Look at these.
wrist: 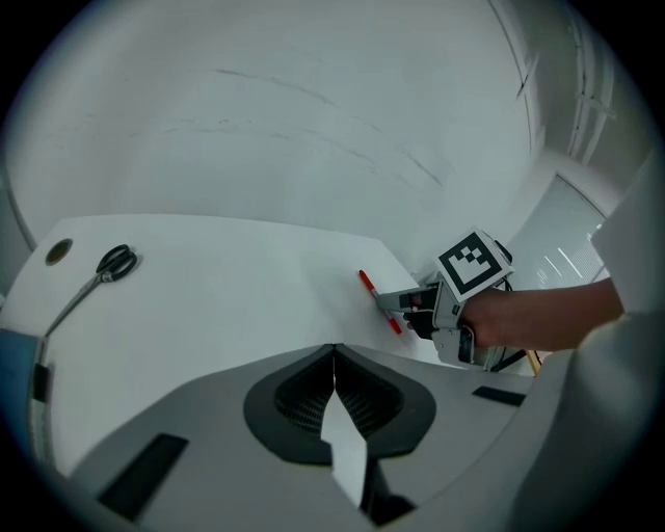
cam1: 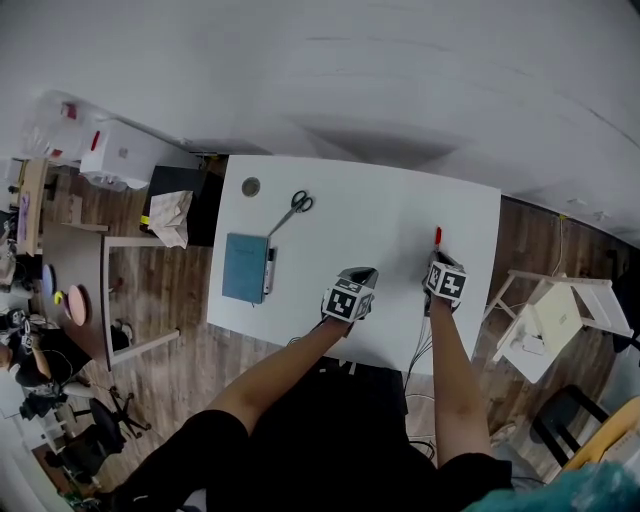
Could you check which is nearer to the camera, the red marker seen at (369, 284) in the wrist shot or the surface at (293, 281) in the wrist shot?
Pretty sure it's the surface at (293, 281) in the wrist shot.

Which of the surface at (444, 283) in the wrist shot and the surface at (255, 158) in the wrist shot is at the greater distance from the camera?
The surface at (255, 158) in the wrist shot.

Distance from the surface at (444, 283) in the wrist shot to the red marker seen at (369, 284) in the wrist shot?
My estimate is 15.1 centimetres.

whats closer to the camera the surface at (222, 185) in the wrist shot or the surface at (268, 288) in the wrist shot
The closer one is the surface at (268, 288) in the wrist shot.

